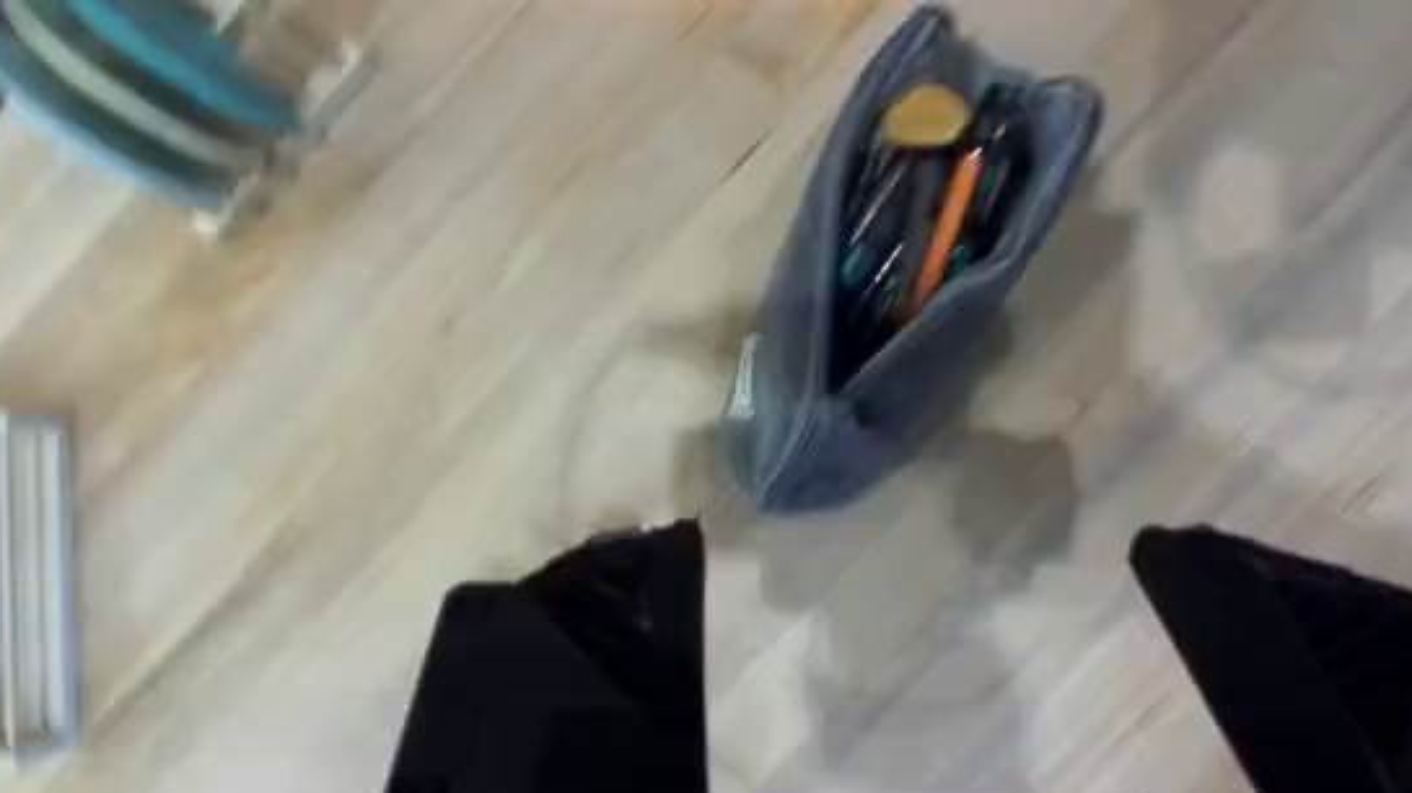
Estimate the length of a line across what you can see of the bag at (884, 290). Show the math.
Physical size ≈ 22.9 cm
Opposite edges: (773, 511), (1000, 62)
Size in pixels = √((1000 - 773)² + (511 - 62)²) = 503 px
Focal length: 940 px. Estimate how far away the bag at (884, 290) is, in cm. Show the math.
Distance from the camera = focal length × physical size / size in pixels = 940 × 22.9 / 503 = 42.8 cm
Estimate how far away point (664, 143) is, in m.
0.481
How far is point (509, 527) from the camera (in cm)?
49.3
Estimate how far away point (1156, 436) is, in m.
0.467
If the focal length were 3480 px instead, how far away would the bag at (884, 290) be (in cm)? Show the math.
Distance from the camera = focal length × physical size / size in pixels = 3480 × 22.9 / 503 = 158.4 cm
